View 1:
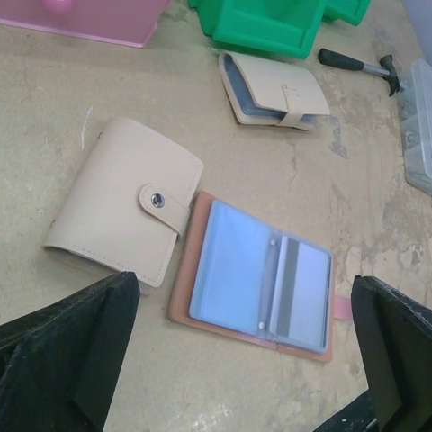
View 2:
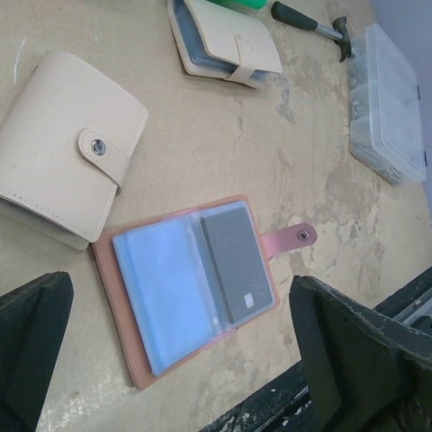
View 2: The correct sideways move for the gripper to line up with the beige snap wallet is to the left.
